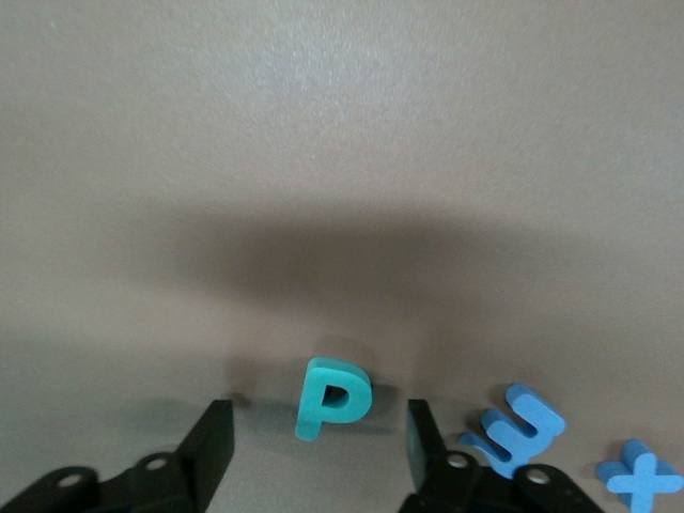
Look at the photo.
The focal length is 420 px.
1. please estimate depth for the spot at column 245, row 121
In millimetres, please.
133 mm.
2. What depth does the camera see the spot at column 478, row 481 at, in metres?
0.105 m.
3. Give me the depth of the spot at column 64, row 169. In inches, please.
5.4 in.
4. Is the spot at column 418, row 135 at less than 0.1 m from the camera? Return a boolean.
False
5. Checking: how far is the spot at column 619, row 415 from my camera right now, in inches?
6.3 in.
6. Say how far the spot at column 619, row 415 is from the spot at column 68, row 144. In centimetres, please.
22.2 cm.
